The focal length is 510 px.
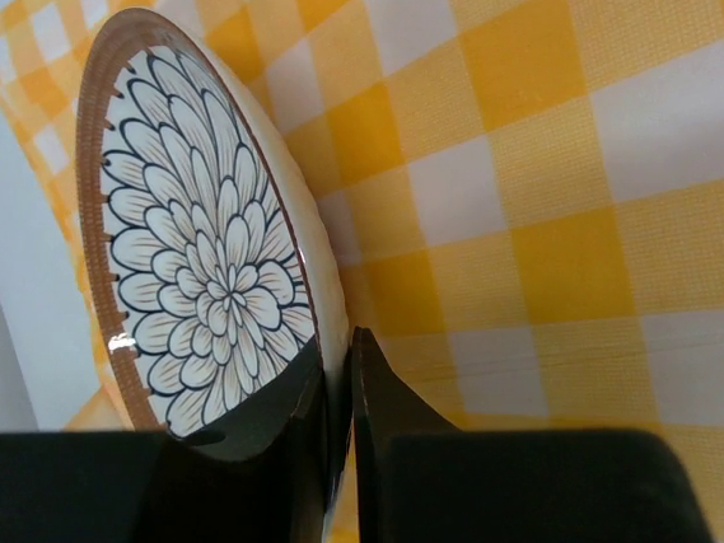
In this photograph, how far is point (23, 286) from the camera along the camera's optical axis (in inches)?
19.01

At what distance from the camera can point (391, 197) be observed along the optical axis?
0.153 m

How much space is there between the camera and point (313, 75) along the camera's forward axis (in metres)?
0.162

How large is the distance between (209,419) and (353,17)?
0.186m

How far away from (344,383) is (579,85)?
88 millimetres

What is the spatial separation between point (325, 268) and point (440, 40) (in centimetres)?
6.7

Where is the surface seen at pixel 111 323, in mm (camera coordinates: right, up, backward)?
(-132, -28, -264)

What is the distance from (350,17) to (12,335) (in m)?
0.582

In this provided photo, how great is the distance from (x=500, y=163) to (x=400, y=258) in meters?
0.043

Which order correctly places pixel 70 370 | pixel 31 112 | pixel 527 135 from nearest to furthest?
pixel 527 135, pixel 31 112, pixel 70 370

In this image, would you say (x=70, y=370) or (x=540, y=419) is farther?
(x=70, y=370)

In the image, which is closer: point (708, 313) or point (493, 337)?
point (708, 313)

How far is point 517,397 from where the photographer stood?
137 millimetres

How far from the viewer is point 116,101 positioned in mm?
212

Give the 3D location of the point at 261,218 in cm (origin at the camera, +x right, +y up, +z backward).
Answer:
(-3.7, 2.0, -18.5)

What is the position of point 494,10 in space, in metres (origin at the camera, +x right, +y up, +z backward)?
(0.032, 0.063, -0.121)

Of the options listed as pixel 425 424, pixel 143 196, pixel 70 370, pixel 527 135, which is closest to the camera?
pixel 425 424

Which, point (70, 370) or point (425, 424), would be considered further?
point (70, 370)

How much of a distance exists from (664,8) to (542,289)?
0.214ft

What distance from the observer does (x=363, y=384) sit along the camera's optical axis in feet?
0.313

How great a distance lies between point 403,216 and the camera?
0.499 feet

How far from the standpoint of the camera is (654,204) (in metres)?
0.106

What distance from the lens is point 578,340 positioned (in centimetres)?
12.3
